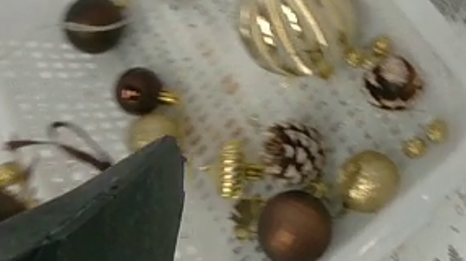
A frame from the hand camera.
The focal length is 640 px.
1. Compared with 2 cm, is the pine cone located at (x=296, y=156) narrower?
No
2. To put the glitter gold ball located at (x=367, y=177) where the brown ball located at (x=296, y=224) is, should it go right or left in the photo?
Left
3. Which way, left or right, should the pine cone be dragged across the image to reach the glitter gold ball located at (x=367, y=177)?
Right
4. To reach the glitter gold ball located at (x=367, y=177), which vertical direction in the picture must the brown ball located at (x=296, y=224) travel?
Up
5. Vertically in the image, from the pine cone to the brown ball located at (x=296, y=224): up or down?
Down
